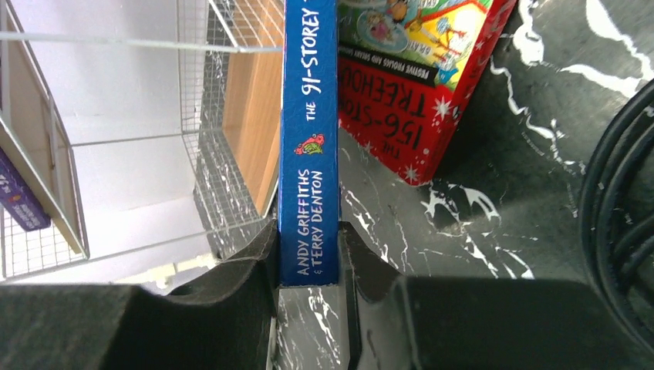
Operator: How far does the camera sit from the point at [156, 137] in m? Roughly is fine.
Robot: Roughly 0.80 meters
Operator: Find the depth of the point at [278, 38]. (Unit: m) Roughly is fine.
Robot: Roughly 0.34 meters
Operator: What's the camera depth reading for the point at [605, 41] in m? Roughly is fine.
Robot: Roughly 0.14 meters
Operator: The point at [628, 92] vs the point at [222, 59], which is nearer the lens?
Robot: The point at [628, 92]
